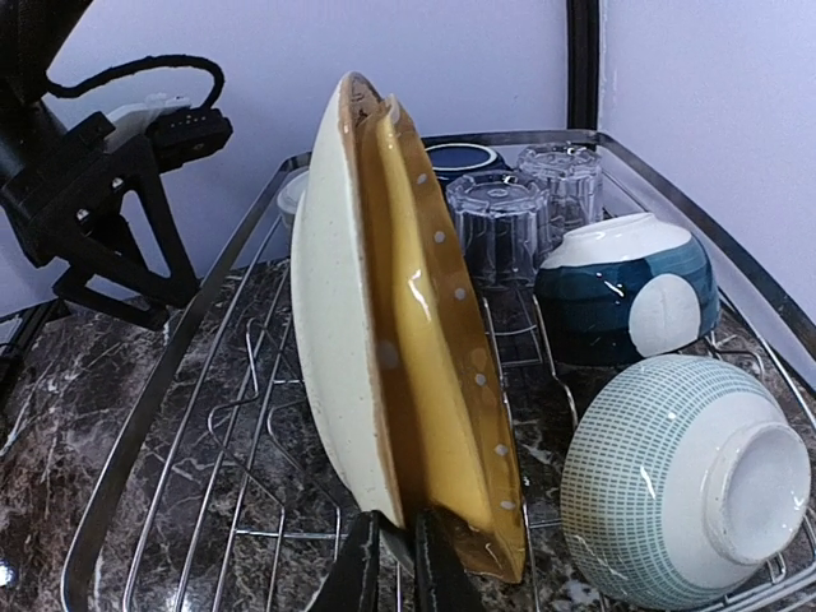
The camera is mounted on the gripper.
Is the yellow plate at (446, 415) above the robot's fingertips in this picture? Yes
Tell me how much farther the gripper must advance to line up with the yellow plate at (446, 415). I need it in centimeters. 0.9 centimeters
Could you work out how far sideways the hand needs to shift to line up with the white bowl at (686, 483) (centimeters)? 9.0 centimeters to the right
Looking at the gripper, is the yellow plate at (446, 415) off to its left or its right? Right
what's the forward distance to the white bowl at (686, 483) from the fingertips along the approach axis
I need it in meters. 0.012 meters
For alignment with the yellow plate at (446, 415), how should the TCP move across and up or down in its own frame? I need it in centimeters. 1.0 centimeters to the right, 2.8 centimeters up
